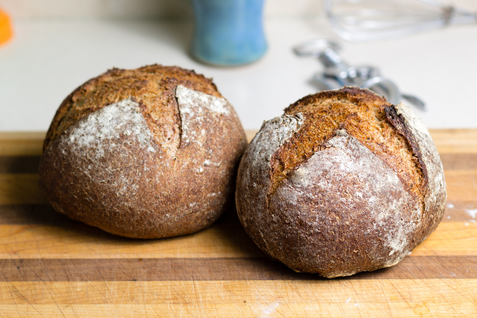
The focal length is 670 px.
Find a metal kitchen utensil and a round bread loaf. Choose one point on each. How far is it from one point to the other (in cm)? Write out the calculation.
Metal kitchen utensil: pixel (350, 73), depth ≈ 76.9 cm
Round bread loaf: pixel (340, 184), depth ≈ 51.1 cm
Gap across the image ≈ 12.8 cm
Depth gap = 76.9 − 51.1 = 25.8 cm
Straight-line distance = √(gap across the image² + depth gap²) = √(12.8² + 25.8²) = 28.8 cm
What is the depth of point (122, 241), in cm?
58.6
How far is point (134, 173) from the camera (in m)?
0.542
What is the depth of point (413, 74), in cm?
90.7
